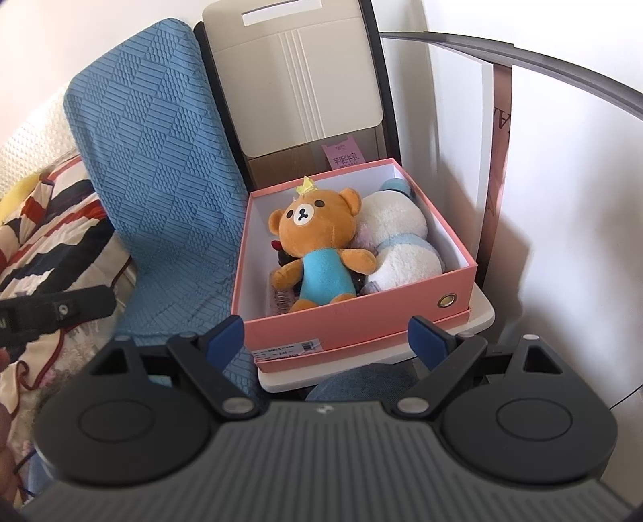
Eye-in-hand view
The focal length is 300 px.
**Question:** Report the point-to-point distance between the white tray at 480,317 and the barcode label at 289,348. Give it in millimetres.
**Answer:** 277 mm

**Question:** Estimate depth: the white tray at 480,317. Give it in millimetres.
**Answer:** 393 mm

**Question:** What's the distance from my viewpoint to point 219,293, in millimetres?
**Answer:** 547 mm

**Question:** If I'm looking through this camera, how far away is the barcode label at 289,348, in millimetres?
**Answer:** 366 mm

**Question:** which of point 256,313 and point 142,429 does the camera see from farther away
**Answer:** point 256,313

**Question:** distance from point 341,310 to point 146,278, in millimetres?
**Answer:** 543 mm

**Question:** Which is closer: point 146,278, point 341,310?
**Answer:** point 341,310

